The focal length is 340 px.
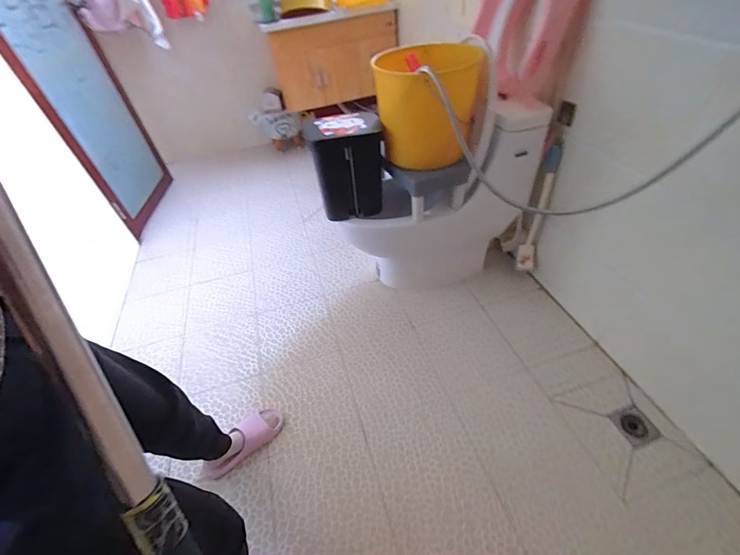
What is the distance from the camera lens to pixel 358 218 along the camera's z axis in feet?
4.018

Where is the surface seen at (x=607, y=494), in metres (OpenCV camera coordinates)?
(0.650, 0.592, 0.927)

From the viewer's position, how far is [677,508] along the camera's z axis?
2.929 feet

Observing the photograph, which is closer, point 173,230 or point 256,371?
point 256,371

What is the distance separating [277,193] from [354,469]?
69.88 inches

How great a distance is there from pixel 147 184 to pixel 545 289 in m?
2.285

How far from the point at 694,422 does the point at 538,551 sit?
0.618 metres

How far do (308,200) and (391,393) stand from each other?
4.478 ft

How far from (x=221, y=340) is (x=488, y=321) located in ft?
3.596

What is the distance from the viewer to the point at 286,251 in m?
1.795

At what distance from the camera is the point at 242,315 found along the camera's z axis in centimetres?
149.6

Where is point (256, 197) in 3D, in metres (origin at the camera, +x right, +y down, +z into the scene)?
(-0.753, -0.532, 2.252)

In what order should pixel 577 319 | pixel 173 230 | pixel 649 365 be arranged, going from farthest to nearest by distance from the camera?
pixel 173 230, pixel 577 319, pixel 649 365

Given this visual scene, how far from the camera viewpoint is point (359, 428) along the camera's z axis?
110.7 centimetres

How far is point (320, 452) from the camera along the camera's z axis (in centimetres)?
106.5

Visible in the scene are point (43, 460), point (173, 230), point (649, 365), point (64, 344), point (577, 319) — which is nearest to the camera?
point (64, 344)

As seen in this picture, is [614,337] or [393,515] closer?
[393,515]

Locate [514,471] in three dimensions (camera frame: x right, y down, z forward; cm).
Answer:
(41.9, 56.3, 98.3)

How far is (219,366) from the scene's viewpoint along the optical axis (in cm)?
132.1

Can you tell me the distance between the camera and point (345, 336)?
136.8 cm

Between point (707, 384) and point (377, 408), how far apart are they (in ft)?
3.227

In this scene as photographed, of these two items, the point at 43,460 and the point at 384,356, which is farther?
the point at 384,356

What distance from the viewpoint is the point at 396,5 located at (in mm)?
1926
